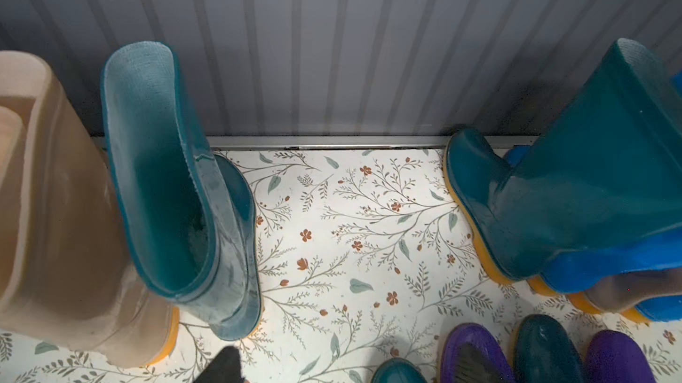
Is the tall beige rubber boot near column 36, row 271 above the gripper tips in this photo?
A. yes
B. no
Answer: A.
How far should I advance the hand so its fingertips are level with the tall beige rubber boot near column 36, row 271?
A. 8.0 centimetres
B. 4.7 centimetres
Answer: B.
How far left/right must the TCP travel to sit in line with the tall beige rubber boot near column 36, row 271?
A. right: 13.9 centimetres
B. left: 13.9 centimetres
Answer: B.
